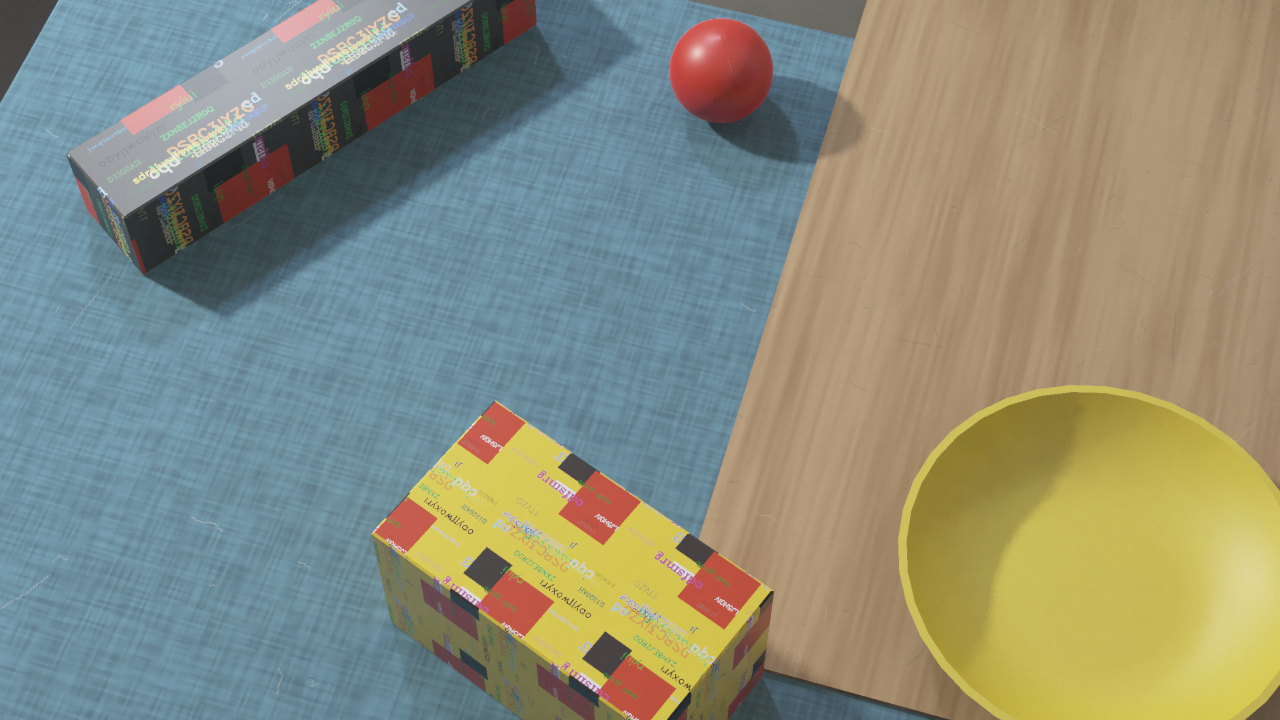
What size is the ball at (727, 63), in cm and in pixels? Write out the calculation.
Real size: about 4.2 cm
Edges: (684, 107), (757, 34)
Size in the image = sqrt((757 - 684)^2 + (107 - 34)^2) = 103 px
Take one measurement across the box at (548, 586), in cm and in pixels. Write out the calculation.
Real size: about 13.7 cm
Edges: (410, 492), (732, 712)
Size in the image = sqrt((732 - 410)^2 + (712 - 492)^2) = 390 px
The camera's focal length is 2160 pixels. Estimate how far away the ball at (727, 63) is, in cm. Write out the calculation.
Depth = focal length * real size / size in the image = 2160 * 4.2 / 103 = 88.1 cm
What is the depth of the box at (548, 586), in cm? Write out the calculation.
Depth = focal length * real size / size in the image = 2160 * 13.7 / 390 = 75.9 cm
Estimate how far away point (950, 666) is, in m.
0.75
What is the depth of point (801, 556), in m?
0.80
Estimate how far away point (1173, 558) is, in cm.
80.0
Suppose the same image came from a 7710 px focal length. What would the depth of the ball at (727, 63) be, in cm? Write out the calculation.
Depth = focal length * real size / size in the image = 7710 * 4.2 / 103 = 314.4 cm
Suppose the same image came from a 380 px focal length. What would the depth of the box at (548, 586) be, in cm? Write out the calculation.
Depth = focal length * real size / size in the image = 380 * 13.7 / 390 = 13.3 cm
